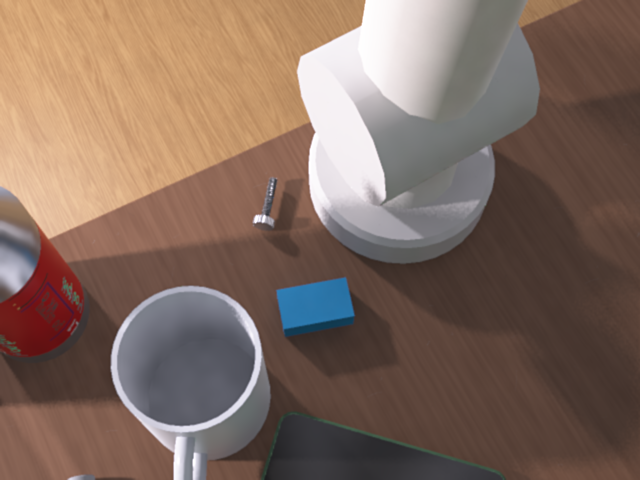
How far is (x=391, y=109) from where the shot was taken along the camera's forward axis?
441mm

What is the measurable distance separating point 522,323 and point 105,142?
89.8cm

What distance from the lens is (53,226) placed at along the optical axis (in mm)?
1249

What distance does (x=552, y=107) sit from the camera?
62.4 centimetres

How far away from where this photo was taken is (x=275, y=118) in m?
1.321

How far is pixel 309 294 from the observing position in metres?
0.549

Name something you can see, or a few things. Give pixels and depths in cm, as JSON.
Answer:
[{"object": "block", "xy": [315, 307], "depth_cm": 54.6}]

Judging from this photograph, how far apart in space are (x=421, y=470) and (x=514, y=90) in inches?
9.08

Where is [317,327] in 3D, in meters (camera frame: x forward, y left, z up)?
(0.551, 0.002, -0.056)

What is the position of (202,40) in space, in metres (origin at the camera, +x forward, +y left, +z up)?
(1.377, 0.189, 0.322)

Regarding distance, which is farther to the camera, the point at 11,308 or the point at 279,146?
the point at 279,146

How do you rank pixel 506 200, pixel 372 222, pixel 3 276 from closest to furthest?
pixel 3 276, pixel 372 222, pixel 506 200

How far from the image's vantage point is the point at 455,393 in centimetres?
54.2

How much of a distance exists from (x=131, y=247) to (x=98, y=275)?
2.9 cm

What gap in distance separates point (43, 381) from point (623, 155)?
425 millimetres

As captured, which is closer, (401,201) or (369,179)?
(369,179)

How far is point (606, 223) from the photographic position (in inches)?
23.16

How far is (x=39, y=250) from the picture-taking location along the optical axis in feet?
1.513
